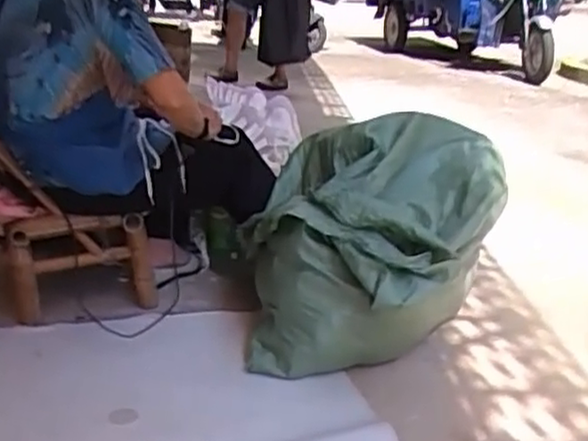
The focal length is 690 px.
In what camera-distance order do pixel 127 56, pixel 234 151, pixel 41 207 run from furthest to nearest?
pixel 234 151 > pixel 41 207 > pixel 127 56

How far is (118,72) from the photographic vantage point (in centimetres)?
137.3

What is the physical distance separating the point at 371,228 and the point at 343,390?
33.1 centimetres

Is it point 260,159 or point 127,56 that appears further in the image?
point 260,159

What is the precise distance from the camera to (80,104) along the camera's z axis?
1.41m

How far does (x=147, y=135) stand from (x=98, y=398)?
1.774 ft

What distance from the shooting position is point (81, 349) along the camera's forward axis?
147.8cm

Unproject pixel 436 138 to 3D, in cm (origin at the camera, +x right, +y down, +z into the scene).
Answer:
(32.3, -18.0, 157.1)

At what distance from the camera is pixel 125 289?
5.766ft

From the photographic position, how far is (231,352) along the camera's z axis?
1462 millimetres

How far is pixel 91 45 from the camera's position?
52.96 inches

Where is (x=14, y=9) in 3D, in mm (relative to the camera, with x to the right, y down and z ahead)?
(-497, -369, 1372)

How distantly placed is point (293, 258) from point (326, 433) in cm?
34.6

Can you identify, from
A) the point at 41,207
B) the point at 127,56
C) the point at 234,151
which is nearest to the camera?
the point at 127,56

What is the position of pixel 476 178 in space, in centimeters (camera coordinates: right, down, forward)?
(39.7, -8.9, 150.1)

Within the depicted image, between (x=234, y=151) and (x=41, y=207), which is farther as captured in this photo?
(x=234, y=151)

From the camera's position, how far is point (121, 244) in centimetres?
158.4

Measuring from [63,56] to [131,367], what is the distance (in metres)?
0.60

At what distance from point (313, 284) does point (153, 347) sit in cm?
40.8

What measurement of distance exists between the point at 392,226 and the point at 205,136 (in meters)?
0.49

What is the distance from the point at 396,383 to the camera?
140.6cm

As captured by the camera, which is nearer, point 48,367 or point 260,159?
point 48,367

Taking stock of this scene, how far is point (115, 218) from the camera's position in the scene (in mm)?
1493
